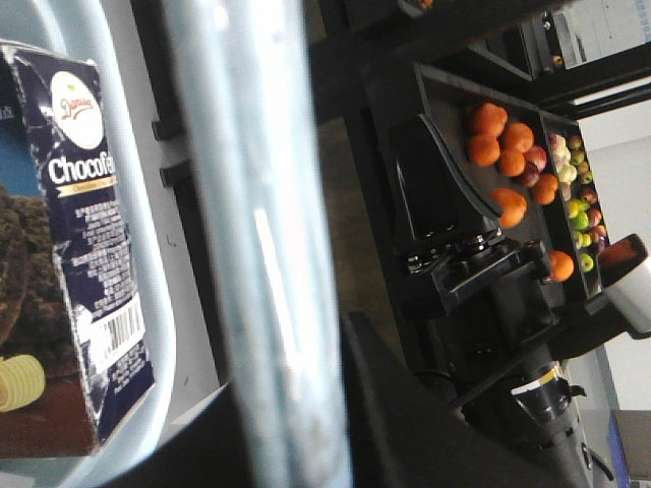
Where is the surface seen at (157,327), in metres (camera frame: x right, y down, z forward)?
(-0.073, 0.050, 0.236)

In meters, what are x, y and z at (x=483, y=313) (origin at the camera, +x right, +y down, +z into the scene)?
(0.089, 0.048, 0.263)

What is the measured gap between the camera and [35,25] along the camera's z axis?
16.2 centimetres

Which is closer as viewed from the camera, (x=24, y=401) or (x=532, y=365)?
(x=24, y=401)

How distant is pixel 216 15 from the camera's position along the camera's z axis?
4.9 centimetres

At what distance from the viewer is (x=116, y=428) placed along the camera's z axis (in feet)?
0.547

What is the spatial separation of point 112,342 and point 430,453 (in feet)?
0.400

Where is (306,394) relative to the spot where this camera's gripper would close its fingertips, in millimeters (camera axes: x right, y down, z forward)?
(-1, -7, -54)

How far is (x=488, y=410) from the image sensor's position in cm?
26.9

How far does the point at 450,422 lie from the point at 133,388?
126 millimetres

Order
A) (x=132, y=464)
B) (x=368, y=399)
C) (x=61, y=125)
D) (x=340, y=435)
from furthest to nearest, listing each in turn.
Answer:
(x=132, y=464)
(x=61, y=125)
(x=340, y=435)
(x=368, y=399)

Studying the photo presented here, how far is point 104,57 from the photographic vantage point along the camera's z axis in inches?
6.70

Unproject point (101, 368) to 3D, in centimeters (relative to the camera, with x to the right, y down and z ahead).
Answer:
(-6.4, 4.5, 15.4)

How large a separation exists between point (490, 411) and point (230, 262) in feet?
0.840

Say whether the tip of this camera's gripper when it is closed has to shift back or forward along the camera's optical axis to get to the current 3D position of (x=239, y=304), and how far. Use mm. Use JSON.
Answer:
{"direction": "back", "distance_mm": 65}

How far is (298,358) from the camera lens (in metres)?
0.111

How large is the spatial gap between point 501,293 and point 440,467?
0.211 meters

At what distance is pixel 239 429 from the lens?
73mm

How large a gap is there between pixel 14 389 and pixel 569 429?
0.852 ft

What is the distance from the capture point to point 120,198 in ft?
0.542

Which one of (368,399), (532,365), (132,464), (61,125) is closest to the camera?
(368,399)

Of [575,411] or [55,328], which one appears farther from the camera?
[575,411]

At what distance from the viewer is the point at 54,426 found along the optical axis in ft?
0.500

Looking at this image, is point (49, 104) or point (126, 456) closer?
point (49, 104)

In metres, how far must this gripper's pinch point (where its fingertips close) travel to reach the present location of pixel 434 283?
0.118

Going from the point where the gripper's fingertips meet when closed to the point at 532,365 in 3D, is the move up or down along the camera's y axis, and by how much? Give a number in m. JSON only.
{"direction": "down", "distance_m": 0.044}

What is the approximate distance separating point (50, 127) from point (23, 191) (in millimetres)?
18
